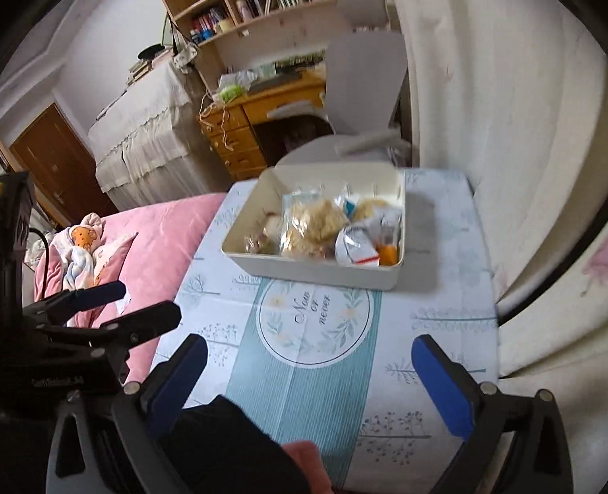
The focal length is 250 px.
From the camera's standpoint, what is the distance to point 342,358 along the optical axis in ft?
1.06

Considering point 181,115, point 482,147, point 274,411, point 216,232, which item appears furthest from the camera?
point 181,115

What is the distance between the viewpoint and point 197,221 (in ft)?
2.79

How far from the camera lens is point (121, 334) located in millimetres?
91

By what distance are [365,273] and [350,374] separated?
14.5 cm

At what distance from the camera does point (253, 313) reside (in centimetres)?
41.4

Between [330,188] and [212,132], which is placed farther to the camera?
[212,132]

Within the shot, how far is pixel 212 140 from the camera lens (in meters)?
1.38

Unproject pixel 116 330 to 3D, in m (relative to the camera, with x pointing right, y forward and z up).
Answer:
(-0.094, 0.089, -0.039)

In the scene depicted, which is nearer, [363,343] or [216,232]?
[363,343]

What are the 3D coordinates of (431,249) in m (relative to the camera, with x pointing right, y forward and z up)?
(0.224, 0.387, -0.002)

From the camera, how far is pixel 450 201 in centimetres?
43.7

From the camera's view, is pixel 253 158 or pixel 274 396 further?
pixel 253 158

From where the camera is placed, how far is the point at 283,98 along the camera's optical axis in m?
1.09

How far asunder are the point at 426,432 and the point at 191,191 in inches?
73.84

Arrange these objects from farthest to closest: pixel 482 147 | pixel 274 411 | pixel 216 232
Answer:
pixel 216 232, pixel 482 147, pixel 274 411

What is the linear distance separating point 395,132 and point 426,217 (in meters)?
0.35

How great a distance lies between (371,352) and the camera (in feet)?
1.04

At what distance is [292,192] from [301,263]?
26.8 centimetres

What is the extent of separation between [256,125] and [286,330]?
4.284 ft

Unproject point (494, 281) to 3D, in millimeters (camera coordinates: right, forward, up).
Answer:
(319, 312, -52)

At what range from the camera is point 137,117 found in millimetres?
1296

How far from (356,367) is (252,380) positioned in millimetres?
163
